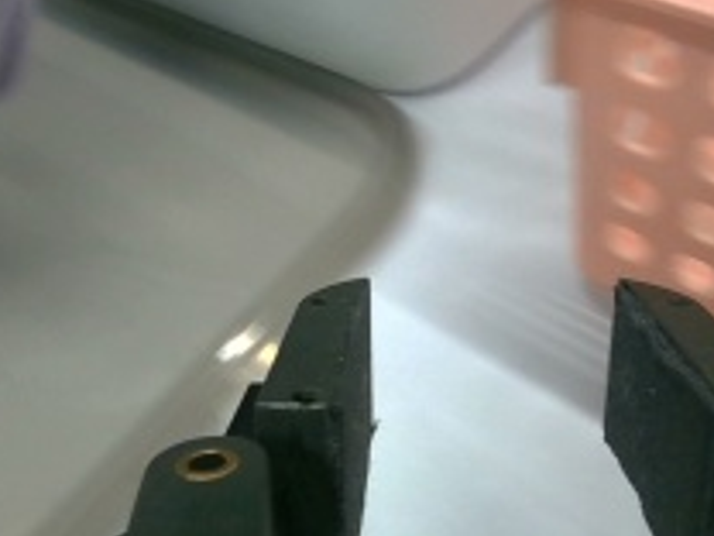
1. If I drew a straight line from the spot at <262, 214> to the spot at <211, 63>, how long would it be?
a. 0.072 meters b. 0.031 meters c. 0.047 meters d. 0.109 meters
a
2. If I drew a straight line from the spot at <674, 218> to the spot at <557, 304>, how long would it be?
a. 0.042 meters b. 0.029 meters c. 0.020 meters
a
3. If I drew a straight line from the spot at <595, 396> to the spot at <540, 338>, how long would it be?
a. 0.031 meters b. 0.018 meters
b
4. Tell me the distance from the camera to the spot at <262, 214>.
a. 0.357 meters b. 0.200 meters c. 0.636 meters d. 1.135 meters
b
5. Is the separation between the spot at <595, 396> and the camera under 0.08 meters?
a. Yes b. No
b
6. Guess how far the spot at <674, 218> is from the lens.
a. 0.240 meters b. 0.819 meters c. 0.130 meters d. 0.443 meters
c
7. Need to know how much deeper the spot at <540, 338> is than the spot at <303, 517>.
a. 0.094 meters b. 0.066 meters c. 0.046 meters
a
8. does the spot at <557, 304> sit further than 0.1 meters away from the lens
a. No b. Yes
b
